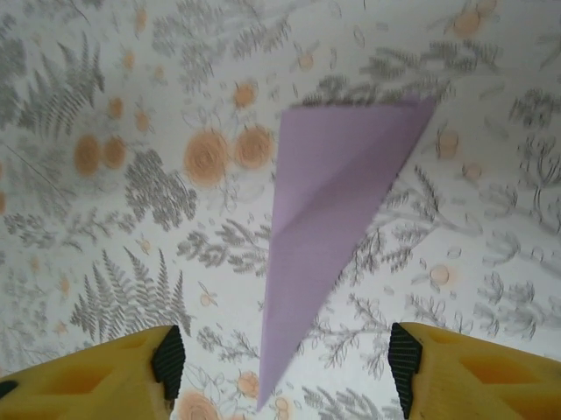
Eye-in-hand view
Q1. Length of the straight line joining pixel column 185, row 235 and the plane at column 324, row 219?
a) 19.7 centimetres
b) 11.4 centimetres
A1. b

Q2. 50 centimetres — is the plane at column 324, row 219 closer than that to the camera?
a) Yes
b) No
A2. a

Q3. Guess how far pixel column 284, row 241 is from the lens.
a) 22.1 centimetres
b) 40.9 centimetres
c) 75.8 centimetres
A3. a

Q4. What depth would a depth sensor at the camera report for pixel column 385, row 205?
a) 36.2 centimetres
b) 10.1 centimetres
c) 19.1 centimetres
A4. c

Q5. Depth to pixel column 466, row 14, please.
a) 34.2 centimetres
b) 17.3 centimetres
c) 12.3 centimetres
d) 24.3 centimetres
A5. b

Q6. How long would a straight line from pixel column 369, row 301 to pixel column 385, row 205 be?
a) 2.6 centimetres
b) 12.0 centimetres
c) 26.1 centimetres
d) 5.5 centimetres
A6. d

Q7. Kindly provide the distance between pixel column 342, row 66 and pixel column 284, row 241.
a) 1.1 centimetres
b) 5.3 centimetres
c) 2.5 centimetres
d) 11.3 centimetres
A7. d

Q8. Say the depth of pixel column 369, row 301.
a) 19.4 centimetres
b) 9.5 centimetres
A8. a

